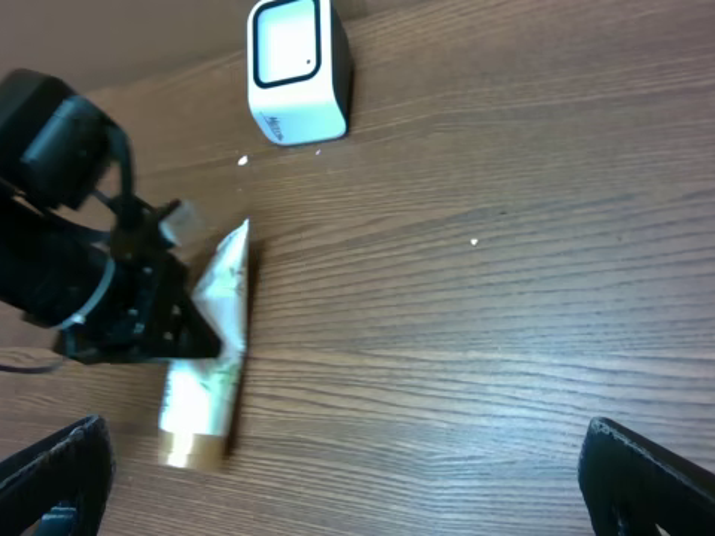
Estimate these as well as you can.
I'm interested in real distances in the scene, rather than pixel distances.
Point 691,358 from point 690,438, distance?
Answer:
about 5 cm
Check which of point 55,197 and point 379,145 is farther from the camera.
Answer:
point 379,145
From the camera's viewpoint, is point 526,451 closer in than point 437,224?
Answer:
yes
how far is point 379,145 from point 55,197 in real life
Answer:
about 28 cm
At what distance from the camera does point 691,358 appear?
Answer:
about 31 cm
Along the viewing direction, how far away is point 690,438?
Answer:
about 30 cm
